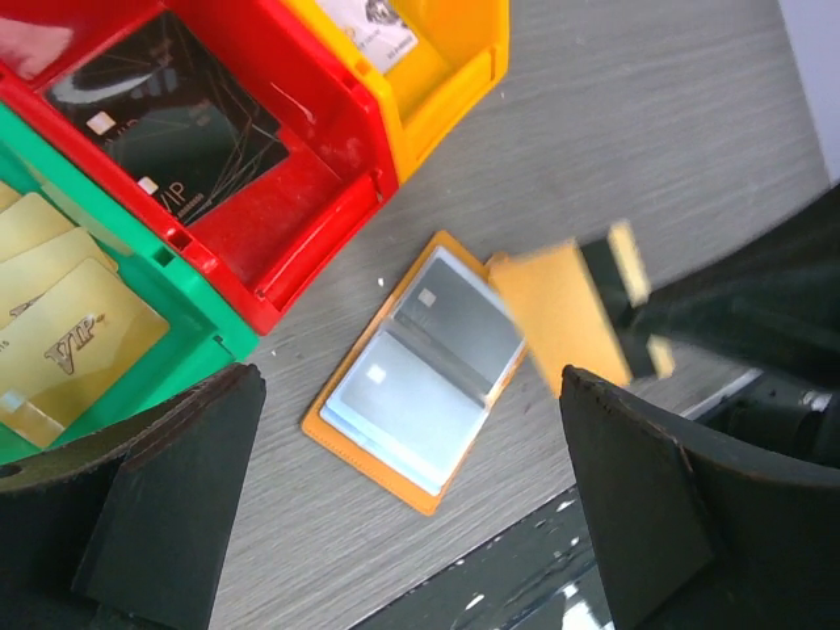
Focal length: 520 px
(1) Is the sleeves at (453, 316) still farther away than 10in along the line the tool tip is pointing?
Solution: Nope
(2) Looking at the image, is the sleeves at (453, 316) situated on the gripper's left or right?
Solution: Right
